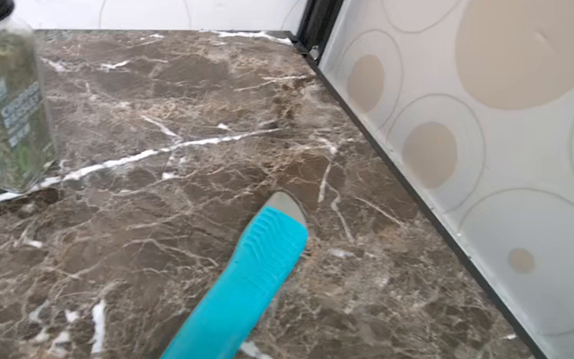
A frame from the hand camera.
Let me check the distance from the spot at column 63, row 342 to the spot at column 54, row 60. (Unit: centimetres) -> ~24.5 centimetres.
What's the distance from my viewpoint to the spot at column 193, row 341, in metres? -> ~0.161 metres.
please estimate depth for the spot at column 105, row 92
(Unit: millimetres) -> ~282 millimetres.
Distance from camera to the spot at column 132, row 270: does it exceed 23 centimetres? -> No.
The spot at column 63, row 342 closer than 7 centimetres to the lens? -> No.
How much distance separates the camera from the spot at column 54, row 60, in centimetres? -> ~29.4 centimetres.
